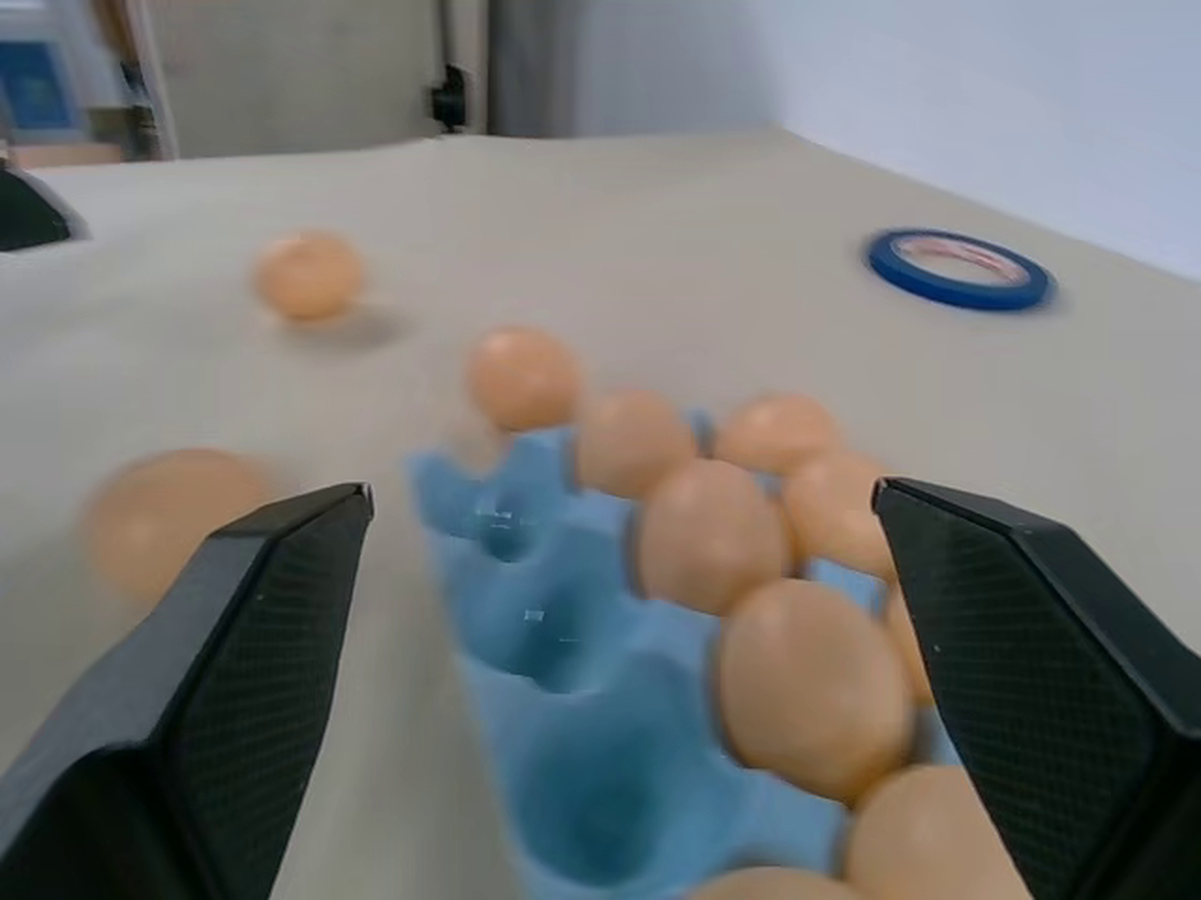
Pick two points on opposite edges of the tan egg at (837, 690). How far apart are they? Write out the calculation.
Actual size ~ 3.9 cm
Opposite edges: (717, 690), (909, 690)
Size in the image = 909 - 717 = 192 px
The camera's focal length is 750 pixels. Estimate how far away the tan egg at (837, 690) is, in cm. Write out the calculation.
Distance = focal length * actual size / size in the image = 750 * 3.9 / 192 = 15.2 cm
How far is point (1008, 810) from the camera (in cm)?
7.3
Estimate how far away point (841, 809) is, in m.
0.140
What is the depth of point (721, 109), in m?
0.844
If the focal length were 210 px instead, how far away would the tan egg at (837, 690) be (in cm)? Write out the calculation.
Distance = focal length * actual size / size in the image = 210 * 3.9 / 192 = 4.3 cm
